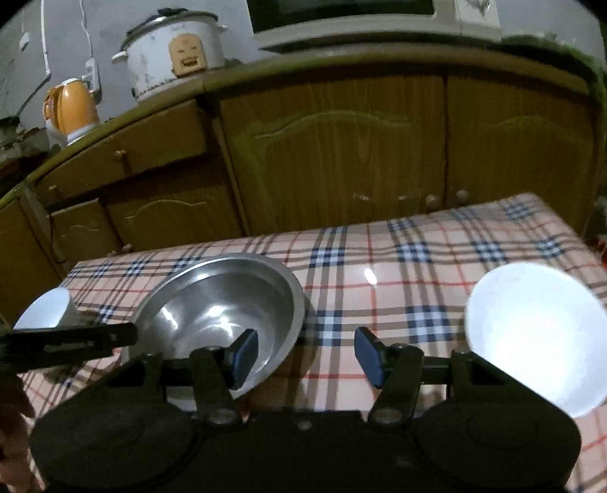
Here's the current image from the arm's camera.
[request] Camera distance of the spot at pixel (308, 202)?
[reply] It's about 0.488 metres away.
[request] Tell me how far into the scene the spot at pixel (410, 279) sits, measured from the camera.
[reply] I'd say 0.275 metres.
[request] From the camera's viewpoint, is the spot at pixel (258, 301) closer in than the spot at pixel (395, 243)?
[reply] Yep
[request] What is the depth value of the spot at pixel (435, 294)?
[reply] Somewhere near 0.256 metres.
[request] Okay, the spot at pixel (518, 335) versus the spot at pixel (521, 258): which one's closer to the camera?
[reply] The spot at pixel (518, 335), by the look of it.
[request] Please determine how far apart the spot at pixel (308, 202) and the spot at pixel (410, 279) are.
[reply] Just about 0.267 metres.
